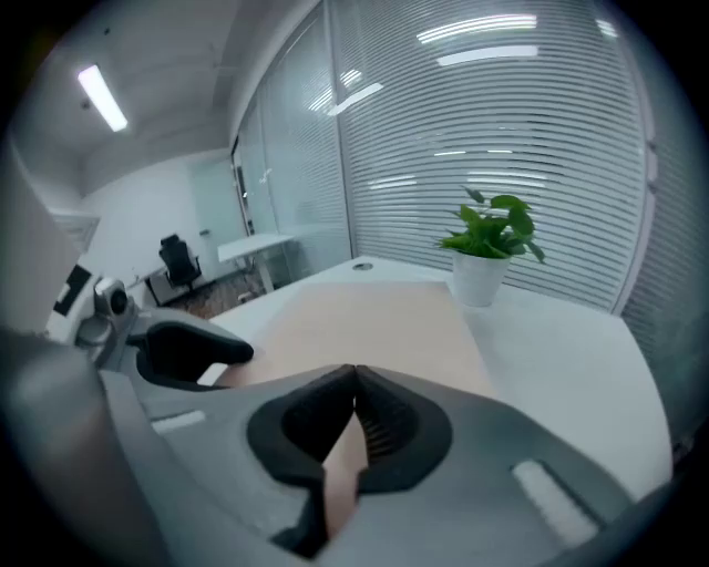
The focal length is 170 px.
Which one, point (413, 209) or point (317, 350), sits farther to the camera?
point (413, 209)

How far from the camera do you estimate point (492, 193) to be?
36.3cm

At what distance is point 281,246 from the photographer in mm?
1702

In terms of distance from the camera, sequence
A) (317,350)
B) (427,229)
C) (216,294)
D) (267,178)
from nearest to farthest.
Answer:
1. (317,350)
2. (427,229)
3. (267,178)
4. (216,294)

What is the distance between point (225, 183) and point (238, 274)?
1.813m

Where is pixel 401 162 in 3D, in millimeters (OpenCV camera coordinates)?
(169, -452, 525)

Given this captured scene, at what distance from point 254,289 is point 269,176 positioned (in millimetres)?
1531

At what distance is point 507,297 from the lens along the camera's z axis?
11.09 inches

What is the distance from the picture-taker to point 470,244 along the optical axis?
0.805ft

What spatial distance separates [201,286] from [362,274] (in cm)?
362.8

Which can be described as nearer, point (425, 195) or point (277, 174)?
point (425, 195)

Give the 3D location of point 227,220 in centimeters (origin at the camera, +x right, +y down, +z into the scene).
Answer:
(-245.0, -122.5, 263.6)

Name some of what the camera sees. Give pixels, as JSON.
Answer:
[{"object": "board", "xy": [367, 317]}]

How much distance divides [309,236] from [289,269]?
712 mm

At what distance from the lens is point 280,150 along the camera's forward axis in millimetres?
1038

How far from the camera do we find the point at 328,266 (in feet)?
3.741

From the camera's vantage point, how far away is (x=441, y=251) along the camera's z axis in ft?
1.813

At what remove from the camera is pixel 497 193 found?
1.155 feet
